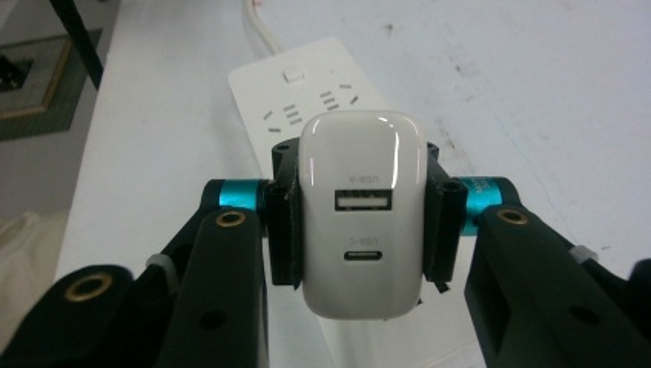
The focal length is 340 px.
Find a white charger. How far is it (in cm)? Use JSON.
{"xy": [363, 147], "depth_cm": 9.1}
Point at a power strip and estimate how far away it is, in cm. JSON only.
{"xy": [307, 82], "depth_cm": 22.4}
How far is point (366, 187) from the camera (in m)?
0.09
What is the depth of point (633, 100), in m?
0.23
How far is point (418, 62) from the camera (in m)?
0.27
